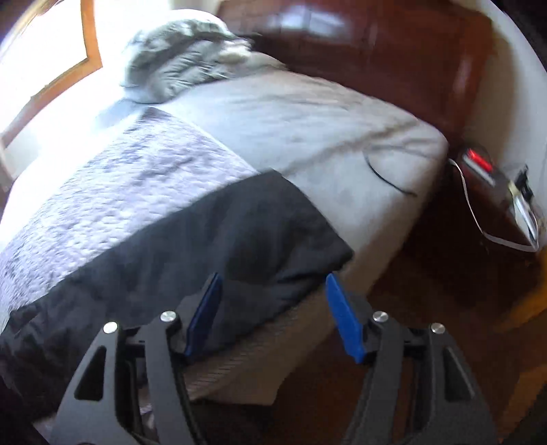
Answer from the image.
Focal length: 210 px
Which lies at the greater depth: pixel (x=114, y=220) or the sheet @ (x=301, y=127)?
The sheet @ (x=301, y=127).
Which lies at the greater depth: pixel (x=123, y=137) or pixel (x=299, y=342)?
Pixel (x=123, y=137).
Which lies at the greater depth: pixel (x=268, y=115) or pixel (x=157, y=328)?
Pixel (x=268, y=115).
